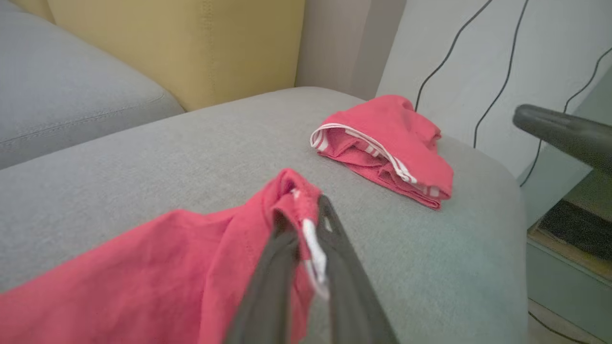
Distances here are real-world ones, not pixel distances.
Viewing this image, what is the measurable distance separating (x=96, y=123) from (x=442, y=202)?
0.557 metres

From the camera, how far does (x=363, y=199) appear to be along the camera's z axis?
10.34 inches

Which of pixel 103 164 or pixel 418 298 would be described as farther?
pixel 103 164

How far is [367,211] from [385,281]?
7.6cm

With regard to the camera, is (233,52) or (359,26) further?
(359,26)

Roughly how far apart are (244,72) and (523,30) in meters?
0.712

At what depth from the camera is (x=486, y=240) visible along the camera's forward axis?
0.259 metres

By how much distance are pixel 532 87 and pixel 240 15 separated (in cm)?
76.2

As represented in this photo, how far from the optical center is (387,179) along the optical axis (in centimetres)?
27.2

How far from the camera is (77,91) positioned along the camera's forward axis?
1.332 feet

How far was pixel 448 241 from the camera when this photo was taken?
0.247 m

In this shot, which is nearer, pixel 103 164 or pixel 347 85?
pixel 103 164

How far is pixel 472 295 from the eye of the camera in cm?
20.4

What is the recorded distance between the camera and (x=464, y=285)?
0.691ft

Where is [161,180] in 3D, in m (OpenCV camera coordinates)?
(-0.143, -0.002, 0.229)

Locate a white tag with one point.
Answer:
(312,246)

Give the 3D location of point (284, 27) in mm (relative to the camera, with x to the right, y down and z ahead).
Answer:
(-51, -375, 559)

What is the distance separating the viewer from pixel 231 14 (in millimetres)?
438
